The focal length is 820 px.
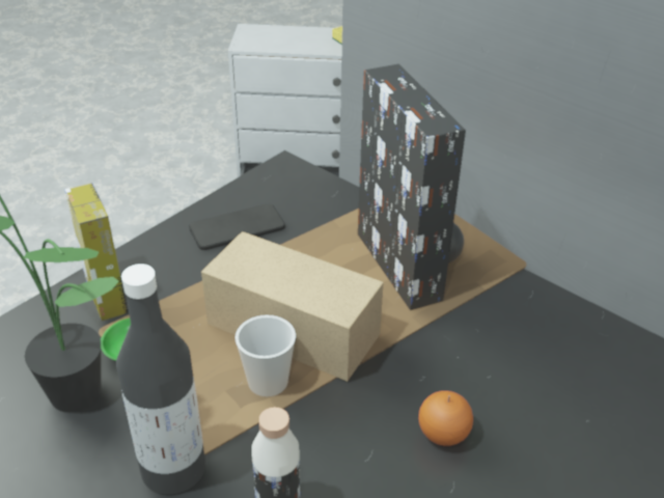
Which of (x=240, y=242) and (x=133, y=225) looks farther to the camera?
(x=133, y=225)

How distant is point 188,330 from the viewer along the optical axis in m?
1.150

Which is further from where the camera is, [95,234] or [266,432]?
[95,234]

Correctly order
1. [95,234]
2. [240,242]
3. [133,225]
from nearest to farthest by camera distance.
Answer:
[95,234], [240,242], [133,225]

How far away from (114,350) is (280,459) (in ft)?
1.209

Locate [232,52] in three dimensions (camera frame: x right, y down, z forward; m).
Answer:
(-0.296, -0.588, 2.463)

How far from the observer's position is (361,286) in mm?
1077

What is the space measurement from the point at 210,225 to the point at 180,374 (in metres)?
0.516

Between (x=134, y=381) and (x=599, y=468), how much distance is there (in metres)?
0.557

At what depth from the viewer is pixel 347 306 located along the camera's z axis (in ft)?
3.438

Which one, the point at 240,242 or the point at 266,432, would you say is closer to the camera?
the point at 266,432

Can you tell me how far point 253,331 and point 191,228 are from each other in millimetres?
322

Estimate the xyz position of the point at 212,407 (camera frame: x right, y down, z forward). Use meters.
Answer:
(-0.152, 0.201, 1.045)

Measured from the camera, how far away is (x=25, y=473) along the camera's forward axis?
969 millimetres

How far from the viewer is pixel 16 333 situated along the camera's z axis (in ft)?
3.760

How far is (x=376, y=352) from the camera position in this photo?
1.122 metres

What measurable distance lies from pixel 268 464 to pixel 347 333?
22.8 cm

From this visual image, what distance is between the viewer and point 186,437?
0.898 metres

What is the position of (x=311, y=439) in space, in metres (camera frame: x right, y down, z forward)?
(-0.025, 0.234, 1.011)

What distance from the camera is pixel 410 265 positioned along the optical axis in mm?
1144

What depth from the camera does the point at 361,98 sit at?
1.569 meters

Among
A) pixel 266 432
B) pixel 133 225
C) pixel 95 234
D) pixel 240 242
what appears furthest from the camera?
pixel 133 225

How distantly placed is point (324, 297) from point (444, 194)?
20.6 cm
